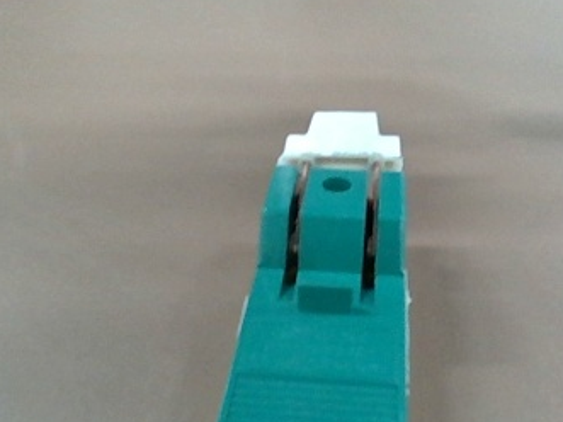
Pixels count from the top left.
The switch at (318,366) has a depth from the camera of 15.5 cm.
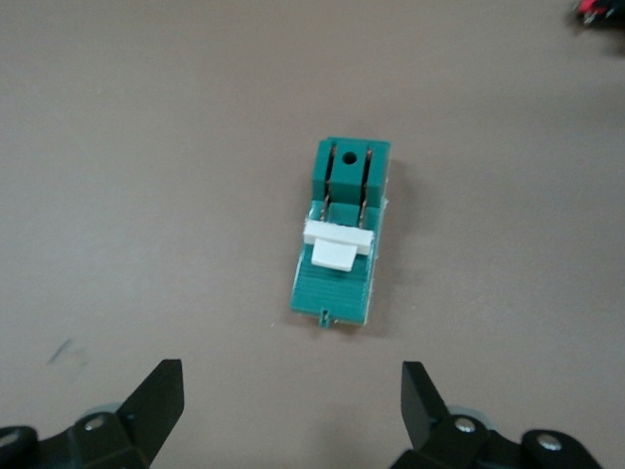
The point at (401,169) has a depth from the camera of 27.1 cm.
